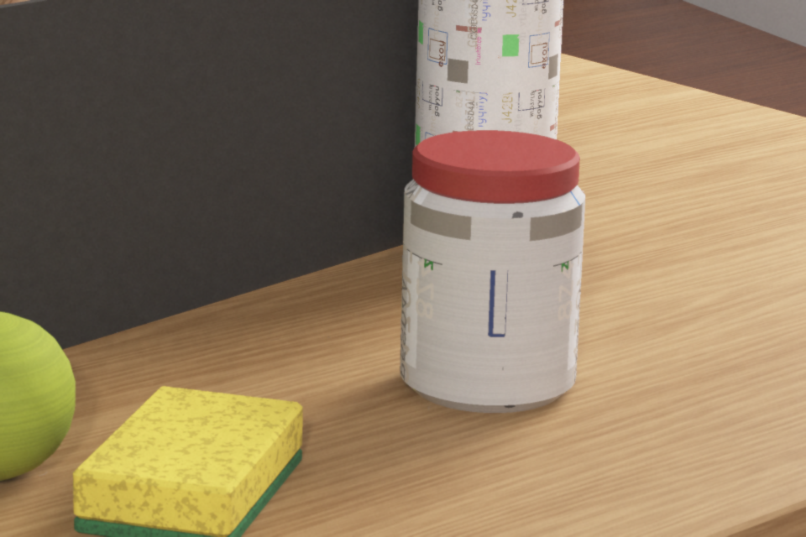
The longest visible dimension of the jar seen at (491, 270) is 13.1 cm.
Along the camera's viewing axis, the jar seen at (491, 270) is 102.4 cm out.
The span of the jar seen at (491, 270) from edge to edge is 8.0 cm.
